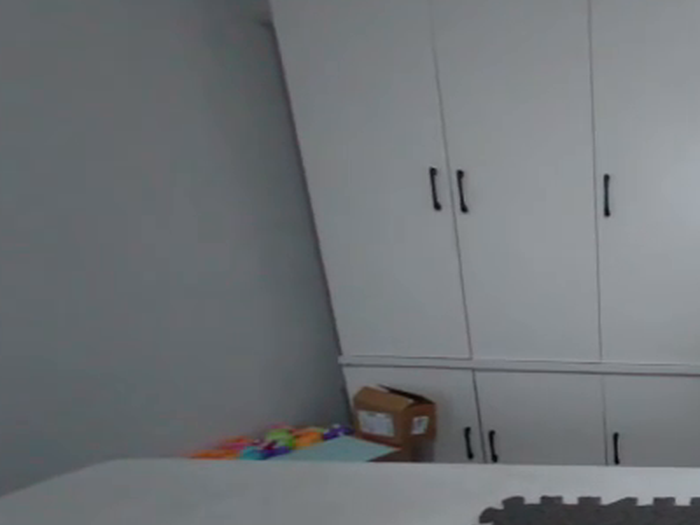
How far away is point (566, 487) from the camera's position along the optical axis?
67.3 centimetres

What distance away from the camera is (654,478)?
65.0cm

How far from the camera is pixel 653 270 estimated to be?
1329mm

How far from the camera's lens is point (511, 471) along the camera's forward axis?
2.547 ft

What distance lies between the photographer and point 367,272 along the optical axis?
71.09 inches

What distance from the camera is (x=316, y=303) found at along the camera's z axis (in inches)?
74.30

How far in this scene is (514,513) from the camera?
2.074 ft

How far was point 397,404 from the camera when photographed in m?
1.626

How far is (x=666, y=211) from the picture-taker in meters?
1.276
